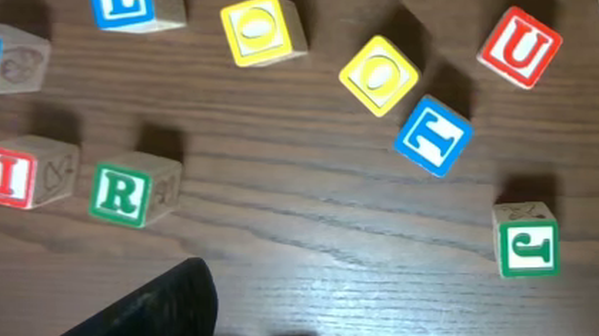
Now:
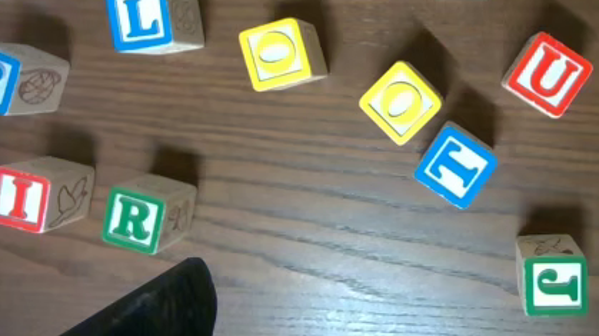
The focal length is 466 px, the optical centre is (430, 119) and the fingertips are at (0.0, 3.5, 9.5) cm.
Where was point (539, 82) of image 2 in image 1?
[511, 54]
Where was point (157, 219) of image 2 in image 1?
[143, 193]
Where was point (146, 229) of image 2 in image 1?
[133, 203]
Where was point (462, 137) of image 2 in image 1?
[438, 109]
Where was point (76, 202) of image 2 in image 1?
[62, 179]
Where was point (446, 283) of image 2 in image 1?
[426, 251]
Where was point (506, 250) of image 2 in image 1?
[483, 218]
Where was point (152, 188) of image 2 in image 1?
[137, 164]
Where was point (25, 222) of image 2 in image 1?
[11, 198]
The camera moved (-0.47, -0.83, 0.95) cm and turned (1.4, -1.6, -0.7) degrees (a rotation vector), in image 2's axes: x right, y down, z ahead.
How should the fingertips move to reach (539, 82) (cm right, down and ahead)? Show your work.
In image 1: (511, 54)
Lens distortion: small
Without the rotation = (511, 54) rotated by (-1.4, 1.6, 0.7) degrees = (525, 66)
Disparity in y = 66 - 82 = -16 px
Pixels from centre = 66 - 119 = -53 px
Depth = (focal length * move down - pixels from centre * move ahead) / disparity = (466 * (-0.83) - (-53) * 0.95) / (-16) = (-386.78 - (-50.35)) / (-16) = -336.43 / (-16) = 21.0 cm
Right of the camera = (x - centre x) * depth / focal length = (539 - 430) * 21.0 / 466 = 4.9 cm
Down from the camera = (y - centre y) * depth / focal length = (82 - 119) * 21.0 / 466 = -1.7 cm
Offset = (right, down, depth) - fingertips = (4.9, -1.7, 21.0) - (0.0, 3.5, 9.5) = (4.9, -5.2, 11.5) cm
Between the fingers? no
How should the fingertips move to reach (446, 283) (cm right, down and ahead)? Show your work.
In image 1: (426, 251)
Lens distortion: small
Without the rotation = (426, 251) rotated by (-1.4, 1.6, 0.7) degrees = (437, 263)
Disparity in y = 263 - 283 = -20 px
Pixels from centre = 263 - 119 = 144 px
Depth = (focal length * move down - pixels from centre * move ahead) / disparity = (466 * (-0.83) - 144 * 0.95) / (-20) = (-386.78 - 136.8) / (-20) = -523.58 / (-20) = 26.2 cm
Right of the camera = (x - centre x) * depth / focal length = (446 - 430) * 26.2 / 466 = 0.9 cm
Down from the camera = (y - centre y) * depth / focal length = (283 - 119) * 26.2 / 466 = 9.2 cm
Offset = (right, down, depth) - fingertips = (0.9, 9.2, 26.2) - (0.0, 3.5, 9.5) = (0.9, 5.7, 16.7) cm
Between the fingers? no
